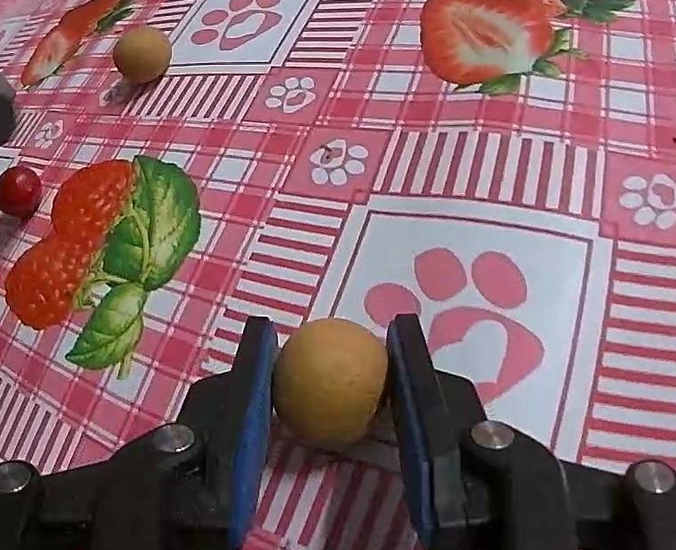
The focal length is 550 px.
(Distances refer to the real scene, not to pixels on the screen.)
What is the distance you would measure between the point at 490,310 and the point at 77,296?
0.137 m

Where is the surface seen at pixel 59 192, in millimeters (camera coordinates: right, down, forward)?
(-118, -32, 209)

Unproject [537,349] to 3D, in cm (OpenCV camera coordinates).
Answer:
(4.8, 1.9, 12.5)

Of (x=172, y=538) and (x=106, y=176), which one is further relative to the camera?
(x=106, y=176)

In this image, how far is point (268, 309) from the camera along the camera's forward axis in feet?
0.503

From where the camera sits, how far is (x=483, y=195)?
14.8cm

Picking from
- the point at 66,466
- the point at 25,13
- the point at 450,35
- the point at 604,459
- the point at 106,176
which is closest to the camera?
the point at 604,459

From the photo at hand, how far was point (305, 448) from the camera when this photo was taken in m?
0.131

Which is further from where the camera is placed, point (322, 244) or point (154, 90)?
point (154, 90)

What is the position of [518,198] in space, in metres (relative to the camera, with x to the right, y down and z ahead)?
(0.050, -0.020, 0.145)

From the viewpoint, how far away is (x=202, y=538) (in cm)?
7.2

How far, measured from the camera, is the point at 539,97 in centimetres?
15.8

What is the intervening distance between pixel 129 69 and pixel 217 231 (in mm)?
100

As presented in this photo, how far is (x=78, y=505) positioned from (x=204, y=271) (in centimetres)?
10.0

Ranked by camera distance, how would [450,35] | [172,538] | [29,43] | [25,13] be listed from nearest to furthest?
1. [172,538]
2. [450,35]
3. [29,43]
4. [25,13]

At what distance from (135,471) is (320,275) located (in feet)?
0.287

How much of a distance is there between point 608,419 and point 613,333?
0.069 ft

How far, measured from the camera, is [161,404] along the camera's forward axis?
14.9 centimetres

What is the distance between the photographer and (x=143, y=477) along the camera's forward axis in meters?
0.074

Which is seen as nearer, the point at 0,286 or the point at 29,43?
the point at 0,286

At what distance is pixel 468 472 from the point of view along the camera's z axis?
7.9 cm

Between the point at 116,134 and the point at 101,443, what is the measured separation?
5.21 inches

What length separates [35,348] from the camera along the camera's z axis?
17.2 cm
